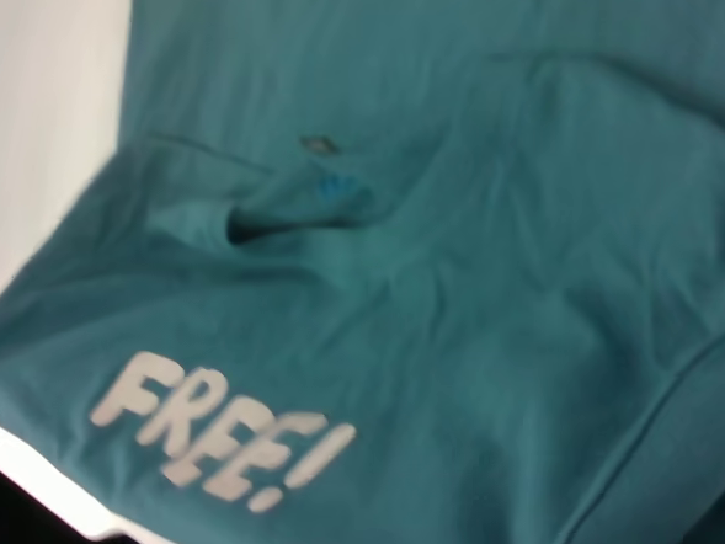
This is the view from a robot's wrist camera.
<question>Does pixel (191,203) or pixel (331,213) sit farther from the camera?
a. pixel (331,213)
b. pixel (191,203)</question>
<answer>b. pixel (191,203)</answer>
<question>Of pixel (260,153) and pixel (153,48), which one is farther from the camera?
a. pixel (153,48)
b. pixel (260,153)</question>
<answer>a. pixel (153,48)</answer>
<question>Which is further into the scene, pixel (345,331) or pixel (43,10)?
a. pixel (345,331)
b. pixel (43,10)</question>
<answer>b. pixel (43,10)</answer>
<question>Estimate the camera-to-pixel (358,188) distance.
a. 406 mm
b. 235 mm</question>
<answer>a. 406 mm</answer>
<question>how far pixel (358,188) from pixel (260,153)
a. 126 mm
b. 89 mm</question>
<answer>b. 89 mm</answer>
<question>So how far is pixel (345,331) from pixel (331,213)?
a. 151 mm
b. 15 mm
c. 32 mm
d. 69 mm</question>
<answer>d. 69 mm</answer>
